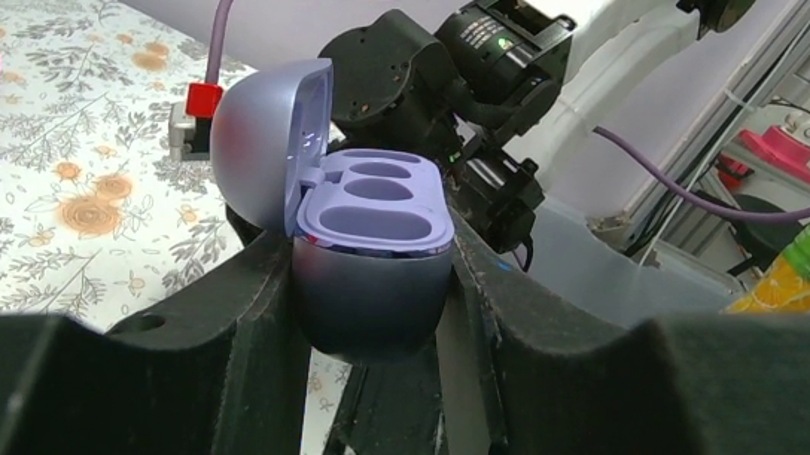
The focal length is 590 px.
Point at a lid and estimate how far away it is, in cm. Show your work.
Position in the image: (270, 121)
Edge pixels: (256, 225), (279, 67)
Apparent size = √((279 − 256)² + (225 − 67)²) = 160 px
Physical size ≈ 2.8 cm
Depth = focal length × physical size / apparent size = 590 × 2.8 / 160 = 10.3 cm
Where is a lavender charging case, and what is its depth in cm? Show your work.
Position in the image: (364, 213)
Edge pixels: (264, 71), (425, 343)
Apparent size = √((425 − 264)² + (343 − 71)²) = 316 px
Physical size ≈ 5.4 cm
Depth = focal length × physical size / apparent size = 590 × 5.4 / 316 = 10.1 cm
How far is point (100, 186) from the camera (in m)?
0.487
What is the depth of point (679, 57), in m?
0.725
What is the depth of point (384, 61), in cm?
30.2
